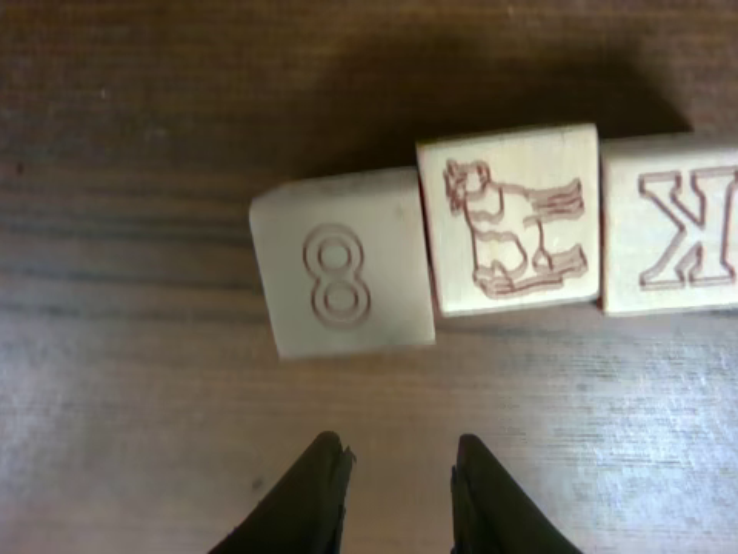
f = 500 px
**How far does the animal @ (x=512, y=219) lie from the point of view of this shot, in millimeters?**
about 85 millimeters

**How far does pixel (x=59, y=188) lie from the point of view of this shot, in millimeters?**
about 123 millimeters

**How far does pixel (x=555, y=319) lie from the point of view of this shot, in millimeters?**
about 122 millimeters

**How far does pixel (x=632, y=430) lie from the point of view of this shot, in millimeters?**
about 129 millimeters

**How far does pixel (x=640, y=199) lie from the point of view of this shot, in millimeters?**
about 82 millimeters

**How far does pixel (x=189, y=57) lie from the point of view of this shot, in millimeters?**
about 111 millimeters

